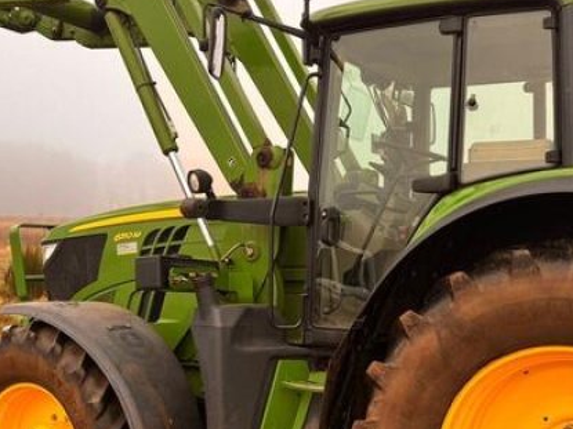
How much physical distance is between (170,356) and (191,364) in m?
0.38

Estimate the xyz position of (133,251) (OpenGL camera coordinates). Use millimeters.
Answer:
(-849, -214, -4544)

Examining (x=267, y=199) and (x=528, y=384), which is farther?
(x=267, y=199)

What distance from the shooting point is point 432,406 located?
2.63 meters

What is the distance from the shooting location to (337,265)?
352 centimetres

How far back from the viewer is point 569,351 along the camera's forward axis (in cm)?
248

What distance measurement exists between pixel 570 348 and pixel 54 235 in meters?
3.50

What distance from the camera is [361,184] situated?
3511 mm

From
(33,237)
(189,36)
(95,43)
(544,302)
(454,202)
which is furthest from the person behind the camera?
(33,237)

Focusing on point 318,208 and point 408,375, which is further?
point 318,208

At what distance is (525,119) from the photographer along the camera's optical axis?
10.1ft

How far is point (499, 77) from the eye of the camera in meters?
3.15

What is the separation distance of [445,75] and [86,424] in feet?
7.14

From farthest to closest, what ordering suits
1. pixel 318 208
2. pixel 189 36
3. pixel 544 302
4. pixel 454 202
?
pixel 189 36 → pixel 318 208 → pixel 454 202 → pixel 544 302

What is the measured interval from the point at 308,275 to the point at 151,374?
0.84 metres

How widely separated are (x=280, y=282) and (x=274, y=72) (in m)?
1.49

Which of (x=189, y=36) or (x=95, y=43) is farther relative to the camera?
(x=95, y=43)

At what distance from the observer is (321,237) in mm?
3540

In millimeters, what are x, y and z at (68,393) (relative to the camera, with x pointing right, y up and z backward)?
(-987, -818, -3666)

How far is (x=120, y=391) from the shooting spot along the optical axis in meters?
3.48

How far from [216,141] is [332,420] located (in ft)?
5.74

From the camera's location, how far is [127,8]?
14.9 feet

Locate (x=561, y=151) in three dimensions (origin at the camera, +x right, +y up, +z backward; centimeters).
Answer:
(103, 24, -294)
